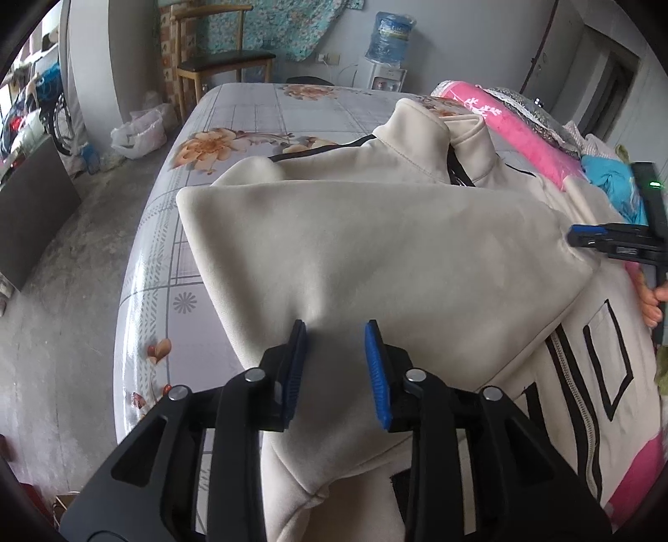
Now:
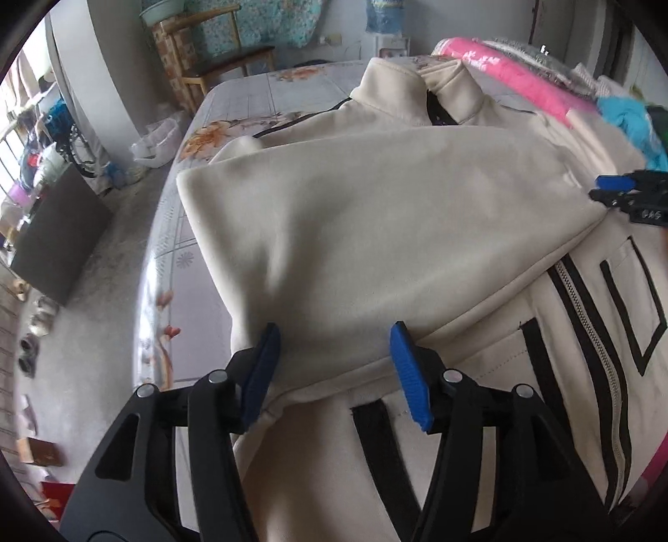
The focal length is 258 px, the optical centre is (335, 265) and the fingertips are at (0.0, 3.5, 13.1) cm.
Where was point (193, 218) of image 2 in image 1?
[200, 253]
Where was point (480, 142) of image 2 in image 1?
[494, 206]
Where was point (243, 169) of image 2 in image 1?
[263, 201]
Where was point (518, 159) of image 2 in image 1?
[524, 226]
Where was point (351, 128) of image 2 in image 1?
[372, 169]
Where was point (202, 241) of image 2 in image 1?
[212, 285]
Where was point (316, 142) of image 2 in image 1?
[344, 183]
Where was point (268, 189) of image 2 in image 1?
[291, 230]
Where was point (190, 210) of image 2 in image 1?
[196, 242]
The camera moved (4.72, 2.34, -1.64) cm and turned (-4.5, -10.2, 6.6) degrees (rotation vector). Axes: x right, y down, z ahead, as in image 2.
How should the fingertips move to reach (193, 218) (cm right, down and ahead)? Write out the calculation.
In image 1: (200, 253)
Lens distortion: too large to triangulate
Depth ≈ 15.6 cm
Right of the camera ≈ -9.8 cm
Down from the camera ≈ -3.3 cm
Offset = (right, down, depth) - fingertips = (-9.8, -3.3, 15.6) - (0.0, 3.5, 13.1) = (-9.8, -6.8, 2.5) cm
Is that point where the fingertips would close? no
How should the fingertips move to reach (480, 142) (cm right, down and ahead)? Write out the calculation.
In image 1: (494, 206)
Lens distortion: large, but it has little effect on this depth
With the camera's turn undone = (494, 206) rotated by (4.5, 10.2, -6.6) degrees = (561, 150)
Parallax in x = 561 - 480 = 81 px
Pixels from centre = 561 - 335 = 226 px
Depth = (focal length × move right - pixels from centre × move ahead) / parallax = (258 × 4.72 - 226 × (-1.64)) / 81 = (1217.76 - (-370.64)) / 81 = 1588.4 / 81 = 19.6 cm
Right of the camera ≈ 13.8 cm
Down from the camera ≈ -11.7 cm
Offset = (right, down, depth) - fingertips = (13.8, -11.7, 19.6) - (0.0, 3.5, 13.1) = (13.8, -15.2, 6.5) cm
Is that point where the fingertips would close? no
